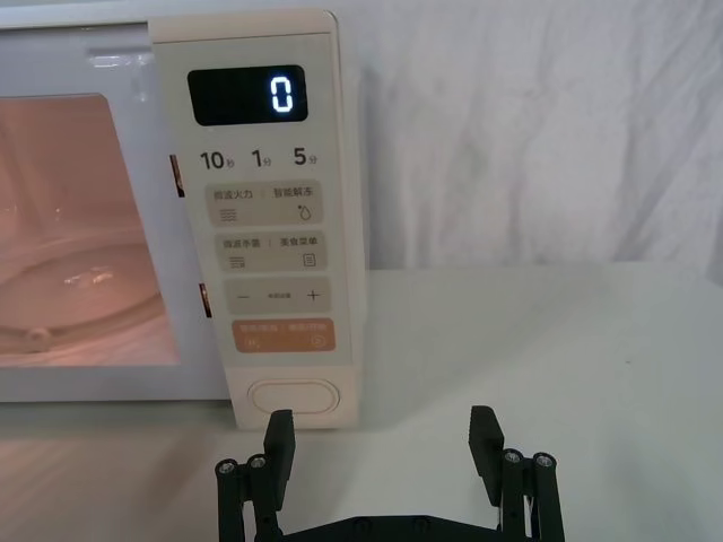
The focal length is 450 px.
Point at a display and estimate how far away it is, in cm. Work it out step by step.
Location: (249, 94)
Edge pixels: (191, 98), (306, 92)
Span in the image = sqrt((306 - 191)^2 + (98 - 92)^2) = 115 px
Real span: about 5.2 cm
Distance = focal length * real span / span in the image = 450 * 5.2 / 115 = 20.3 cm
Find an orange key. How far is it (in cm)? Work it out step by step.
Location: (284, 337)
Edge pixels: (234, 336), (335, 334)
Span in the image = sqrt((335 - 234)^2 + (336 - 334)^2) = 101 px
Real span: about 5.9 cm
Distance = focal length * real span / span in the image = 450 * 5.9 / 101 = 26.3 cm
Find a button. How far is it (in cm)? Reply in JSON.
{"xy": [294, 396], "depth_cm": 27.8}
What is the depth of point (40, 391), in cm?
30.5
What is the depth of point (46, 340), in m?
0.331
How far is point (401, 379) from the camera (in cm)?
35.1
